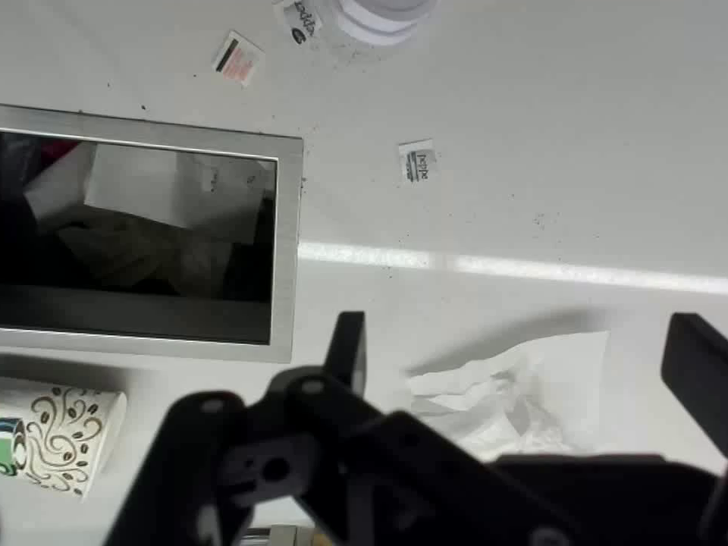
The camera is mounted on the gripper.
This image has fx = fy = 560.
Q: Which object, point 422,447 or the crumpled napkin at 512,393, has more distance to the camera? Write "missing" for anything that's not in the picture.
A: The crumpled napkin at 512,393
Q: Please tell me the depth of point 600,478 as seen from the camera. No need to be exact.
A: 9 cm
